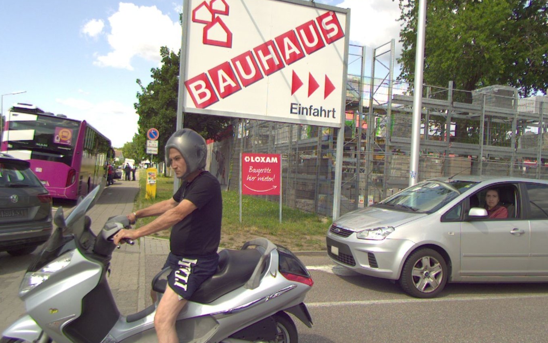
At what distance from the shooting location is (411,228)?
515 centimetres

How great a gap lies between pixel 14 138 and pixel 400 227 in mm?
13171

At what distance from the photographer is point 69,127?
13.7m

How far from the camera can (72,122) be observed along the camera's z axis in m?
13.7

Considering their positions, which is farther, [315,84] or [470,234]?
[315,84]

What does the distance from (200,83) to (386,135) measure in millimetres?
6391

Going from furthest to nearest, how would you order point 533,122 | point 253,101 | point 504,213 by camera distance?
point 533,122 > point 253,101 > point 504,213

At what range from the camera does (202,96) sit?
29.8 ft

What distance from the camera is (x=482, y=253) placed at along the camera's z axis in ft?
17.5

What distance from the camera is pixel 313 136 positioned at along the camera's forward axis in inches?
536

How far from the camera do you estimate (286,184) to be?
48.8ft

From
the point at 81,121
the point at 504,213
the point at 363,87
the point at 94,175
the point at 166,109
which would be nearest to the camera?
the point at 504,213

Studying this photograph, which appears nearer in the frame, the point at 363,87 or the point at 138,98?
the point at 363,87

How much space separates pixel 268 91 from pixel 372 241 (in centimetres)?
541

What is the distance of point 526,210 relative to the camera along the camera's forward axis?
5.65 meters

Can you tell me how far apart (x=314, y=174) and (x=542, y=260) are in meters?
7.37

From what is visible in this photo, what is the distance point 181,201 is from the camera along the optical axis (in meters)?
2.35

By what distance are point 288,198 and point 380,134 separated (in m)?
3.85

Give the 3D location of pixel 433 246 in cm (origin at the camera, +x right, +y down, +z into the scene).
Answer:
(208, 94, 528)

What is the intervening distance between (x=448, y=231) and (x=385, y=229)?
784mm

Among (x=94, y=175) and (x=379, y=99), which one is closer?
(x=379, y=99)

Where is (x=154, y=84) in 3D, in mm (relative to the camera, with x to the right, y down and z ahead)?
(-7033, -4895, 22990)

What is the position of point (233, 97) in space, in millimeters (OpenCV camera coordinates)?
(-975, -1672, 9342)
